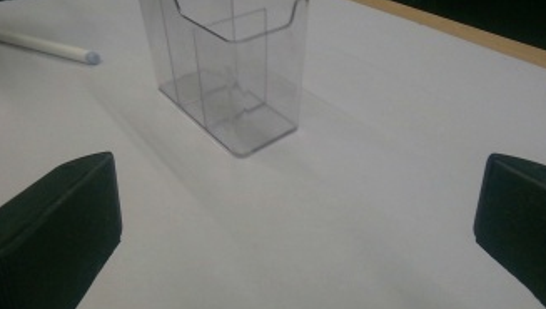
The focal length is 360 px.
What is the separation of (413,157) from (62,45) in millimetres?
345

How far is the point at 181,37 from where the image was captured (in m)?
0.238

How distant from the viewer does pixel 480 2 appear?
1.571 metres

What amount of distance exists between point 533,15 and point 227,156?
1624 mm

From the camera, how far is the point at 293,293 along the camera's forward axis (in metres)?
0.183

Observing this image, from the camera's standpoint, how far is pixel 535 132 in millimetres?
291

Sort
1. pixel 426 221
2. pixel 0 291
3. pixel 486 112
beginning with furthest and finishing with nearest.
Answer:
pixel 486 112
pixel 426 221
pixel 0 291

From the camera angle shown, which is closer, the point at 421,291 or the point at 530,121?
the point at 421,291

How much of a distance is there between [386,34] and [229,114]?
27.1 centimetres

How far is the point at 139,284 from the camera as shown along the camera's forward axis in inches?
7.16

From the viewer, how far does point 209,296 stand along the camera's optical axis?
0.179 meters

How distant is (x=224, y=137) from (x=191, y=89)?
4.5 centimetres

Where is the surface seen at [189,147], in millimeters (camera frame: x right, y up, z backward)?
(-61, 5, -262)

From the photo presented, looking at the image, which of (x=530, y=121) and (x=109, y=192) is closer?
(x=109, y=192)

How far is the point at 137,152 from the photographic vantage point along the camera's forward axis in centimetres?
25.5

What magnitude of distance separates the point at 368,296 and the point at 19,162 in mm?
239

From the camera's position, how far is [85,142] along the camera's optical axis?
26.1 centimetres

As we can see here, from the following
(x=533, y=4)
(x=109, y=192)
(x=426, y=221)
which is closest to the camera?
(x=109, y=192)

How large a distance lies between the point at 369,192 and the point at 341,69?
0.164 m

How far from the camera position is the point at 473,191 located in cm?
24.1

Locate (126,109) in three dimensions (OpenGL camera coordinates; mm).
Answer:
(-123, 38, -296)

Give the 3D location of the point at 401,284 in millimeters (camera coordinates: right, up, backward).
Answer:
(65, -66, -189)

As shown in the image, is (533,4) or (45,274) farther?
(533,4)
